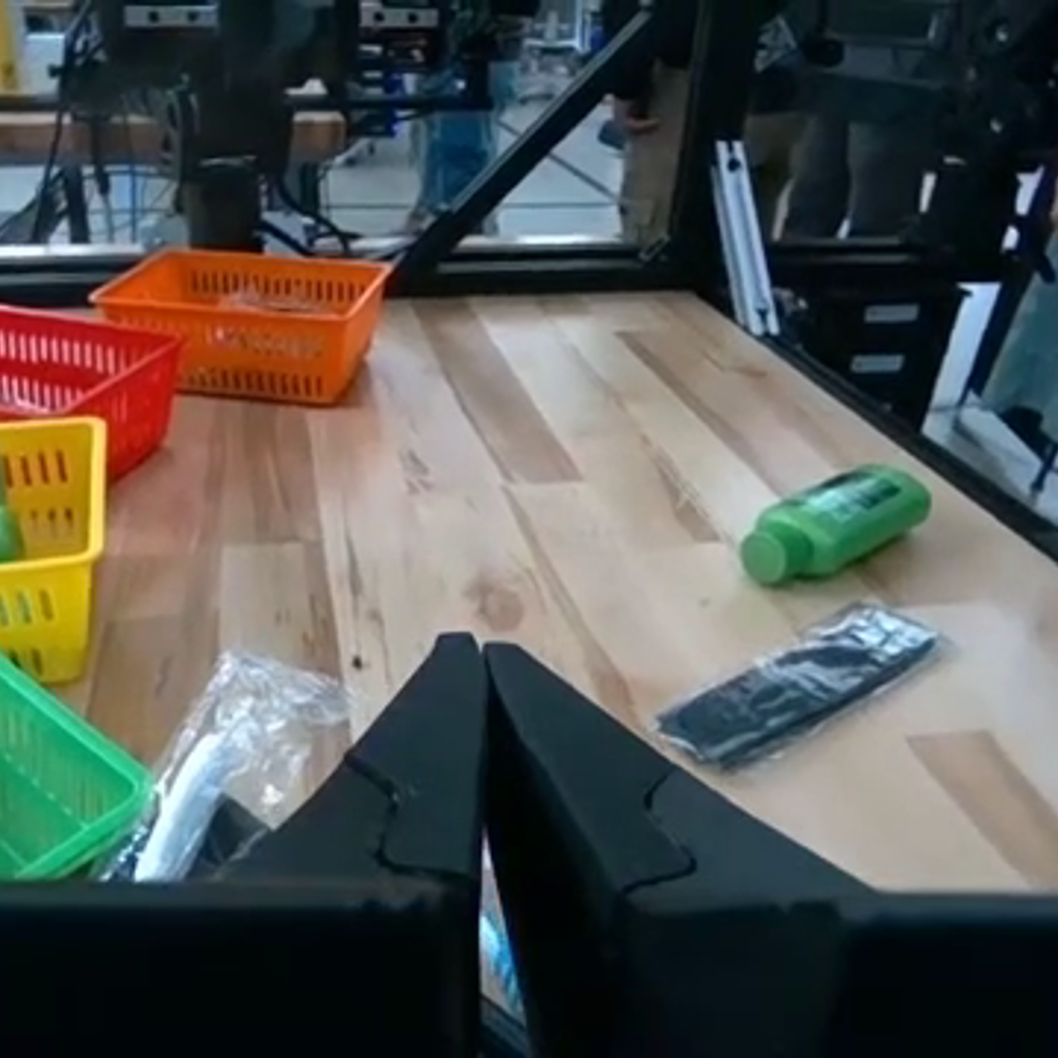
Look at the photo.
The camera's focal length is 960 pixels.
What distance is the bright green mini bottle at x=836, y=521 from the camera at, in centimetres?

44.9 cm

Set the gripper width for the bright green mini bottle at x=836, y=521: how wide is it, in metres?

0.041 m

